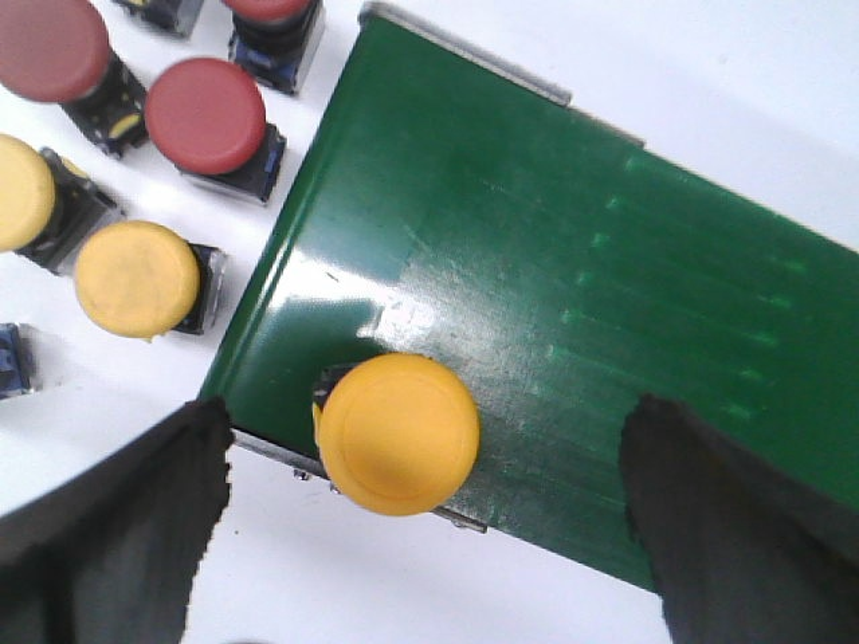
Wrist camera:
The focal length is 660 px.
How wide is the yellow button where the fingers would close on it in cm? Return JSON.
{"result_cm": 4.5}
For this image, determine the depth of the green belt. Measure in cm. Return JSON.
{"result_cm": 23.9}
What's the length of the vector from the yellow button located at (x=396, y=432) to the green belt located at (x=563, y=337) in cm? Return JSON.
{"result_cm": 9.0}
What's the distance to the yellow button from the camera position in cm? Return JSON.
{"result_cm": 17.2}
